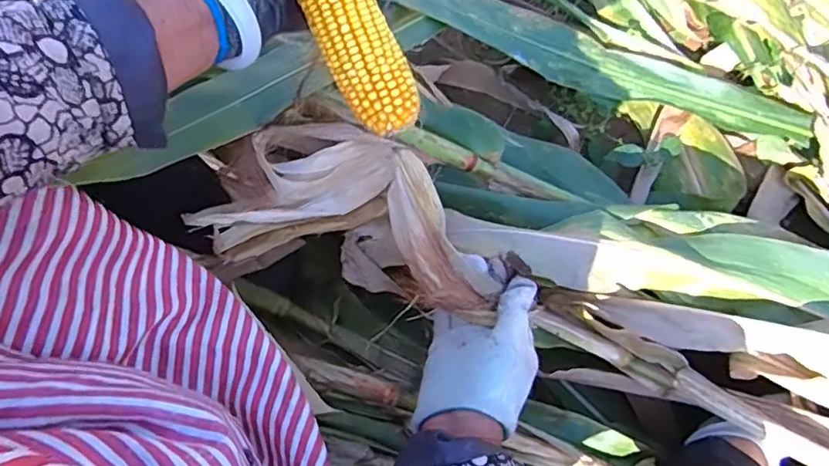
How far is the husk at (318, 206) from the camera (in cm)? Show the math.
Edges: (183, 216), (497, 290)
True size ~ 28.9 cm
Size in pixels = sqrt((497 - 183)**2 + (290 - 216)**2) = 323 px
Focal length ~ 580 px
Depth = focal length * true size / size in pixels = 580 * 28.9 / 323 = 51.9 cm
